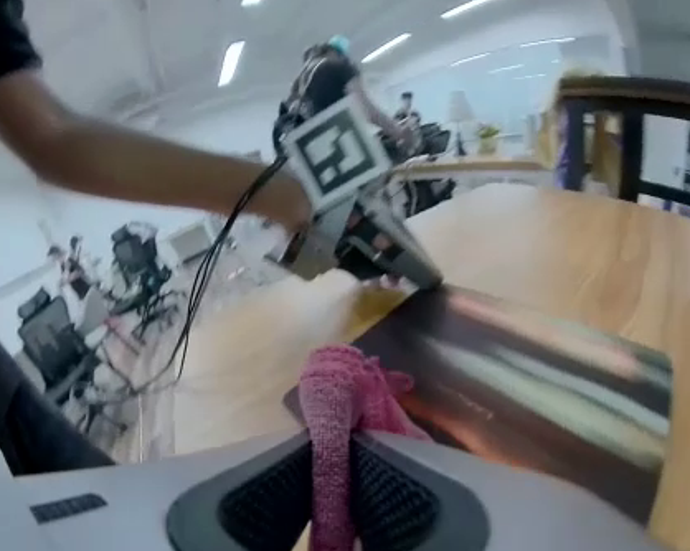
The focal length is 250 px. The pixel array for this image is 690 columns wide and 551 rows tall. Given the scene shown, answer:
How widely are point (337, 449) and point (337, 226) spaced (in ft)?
0.59

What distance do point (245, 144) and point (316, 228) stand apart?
5391 mm

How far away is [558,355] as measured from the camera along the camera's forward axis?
0.482 feet

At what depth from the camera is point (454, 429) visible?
0.421 feet

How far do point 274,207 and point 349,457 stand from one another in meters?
0.22

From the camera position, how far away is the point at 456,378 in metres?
0.16

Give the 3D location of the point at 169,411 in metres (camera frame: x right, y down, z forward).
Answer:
(-1.182, 0.886, 1.286)

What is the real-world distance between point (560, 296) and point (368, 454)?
240mm

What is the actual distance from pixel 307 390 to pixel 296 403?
0.317ft

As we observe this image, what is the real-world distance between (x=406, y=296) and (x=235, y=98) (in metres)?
5.75

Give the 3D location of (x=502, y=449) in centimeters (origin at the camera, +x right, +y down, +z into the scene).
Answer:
(9.1, 9.6, 10.7)

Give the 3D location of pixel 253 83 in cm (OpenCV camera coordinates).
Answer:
(-176.4, -390.3, 423.7)

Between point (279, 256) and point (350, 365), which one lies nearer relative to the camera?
point (350, 365)

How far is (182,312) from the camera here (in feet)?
8.49

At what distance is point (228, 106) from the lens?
4.18 meters

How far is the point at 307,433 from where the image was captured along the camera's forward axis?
0.09 meters

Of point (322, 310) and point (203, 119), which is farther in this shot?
point (203, 119)

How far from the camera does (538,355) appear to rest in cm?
15.4

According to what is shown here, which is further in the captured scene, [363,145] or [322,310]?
[322,310]

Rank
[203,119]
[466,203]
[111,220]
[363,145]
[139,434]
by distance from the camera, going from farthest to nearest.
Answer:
[203,119], [111,220], [139,434], [466,203], [363,145]

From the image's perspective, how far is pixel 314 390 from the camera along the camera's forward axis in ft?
0.33

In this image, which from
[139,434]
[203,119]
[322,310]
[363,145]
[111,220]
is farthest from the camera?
[203,119]

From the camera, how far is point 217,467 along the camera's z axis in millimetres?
55
